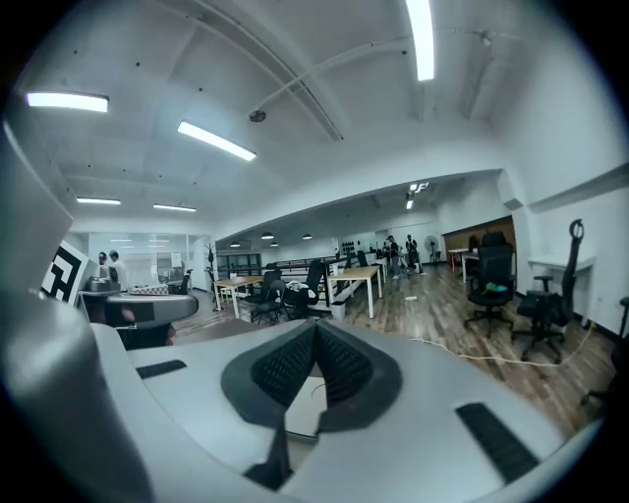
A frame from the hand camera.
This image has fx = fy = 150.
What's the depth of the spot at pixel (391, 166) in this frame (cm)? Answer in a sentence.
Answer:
The camera is separated from the spot at pixel (391, 166) by 200.7 cm.
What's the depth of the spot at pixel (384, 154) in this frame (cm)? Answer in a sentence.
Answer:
The camera is separated from the spot at pixel (384, 154) by 204.3 cm.
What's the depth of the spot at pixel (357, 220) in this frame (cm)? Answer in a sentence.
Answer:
The camera is separated from the spot at pixel (357, 220) by 485.7 cm.
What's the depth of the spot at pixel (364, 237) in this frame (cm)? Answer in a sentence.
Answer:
The camera is separated from the spot at pixel (364, 237) by 512.4 cm.
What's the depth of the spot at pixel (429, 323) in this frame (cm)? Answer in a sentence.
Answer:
The camera is separated from the spot at pixel (429, 323) by 157.3 cm.
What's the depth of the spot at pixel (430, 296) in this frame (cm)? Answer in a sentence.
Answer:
The camera is separated from the spot at pixel (430, 296) by 245.1 cm.
